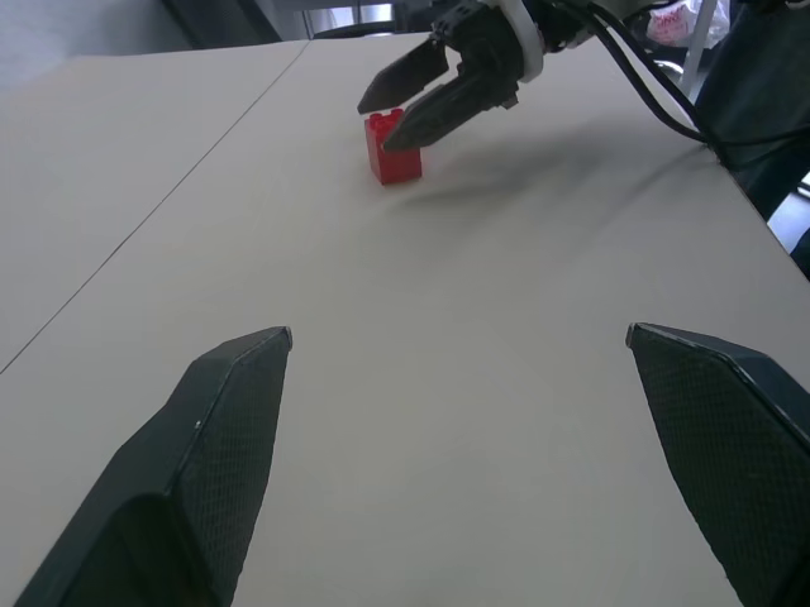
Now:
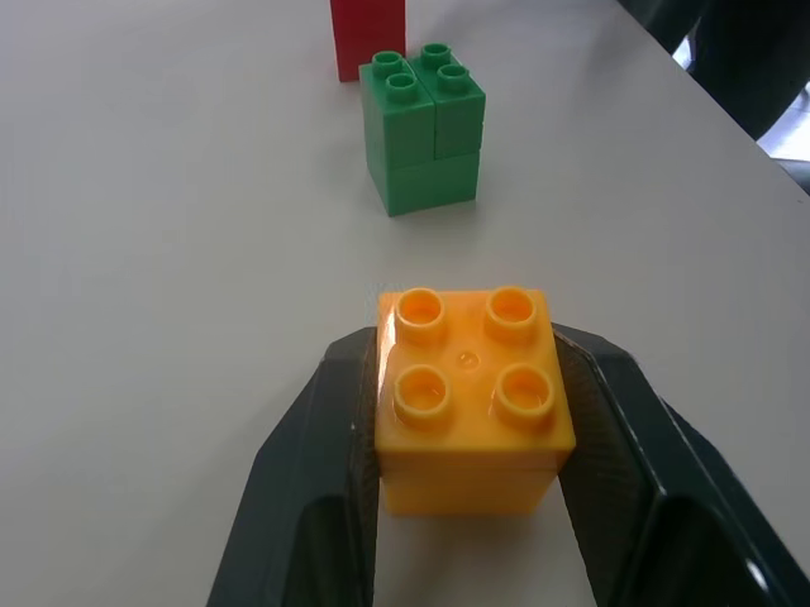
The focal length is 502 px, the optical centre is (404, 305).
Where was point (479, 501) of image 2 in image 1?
out of view
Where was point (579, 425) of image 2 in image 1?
on the gripper
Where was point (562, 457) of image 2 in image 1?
on the gripper
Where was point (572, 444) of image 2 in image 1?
on the gripper
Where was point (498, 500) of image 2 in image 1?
out of view
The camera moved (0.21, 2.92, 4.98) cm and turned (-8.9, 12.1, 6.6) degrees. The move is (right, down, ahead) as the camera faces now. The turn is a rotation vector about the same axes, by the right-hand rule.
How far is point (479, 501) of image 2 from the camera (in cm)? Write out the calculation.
In image 1: out of view, so can't triangulate
Depth ≈ 9.2 cm
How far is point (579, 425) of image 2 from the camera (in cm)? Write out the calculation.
In image 1: it moves with the camera, so can't triangulate
Depth ≈ 7.7 cm
